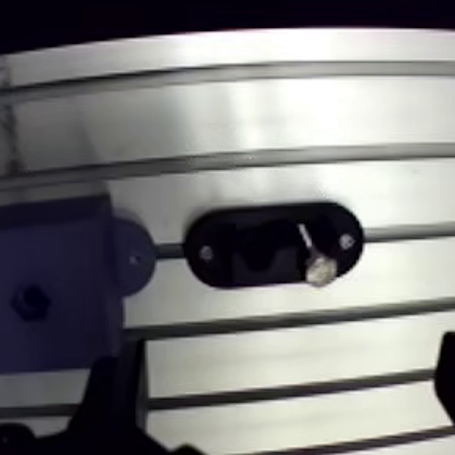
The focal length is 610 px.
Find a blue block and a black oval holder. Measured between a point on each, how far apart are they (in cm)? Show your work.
Blue block: at (36, 287), depth ≈ 29.0 cm
Black oval holder: at (233, 247), depth ≈ 33.9 cm
Difference across the image ≈ 10.2 cm
Depth difference = 33.9 - 29.0 = 4.9 cm
Distance = sqrt(difference across the image^2 + depth difference^2) = sqrt(10.2^2 + 4.9^2) = 11.3 cm
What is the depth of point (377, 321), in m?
0.370
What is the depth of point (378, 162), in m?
0.338
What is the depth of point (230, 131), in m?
0.330
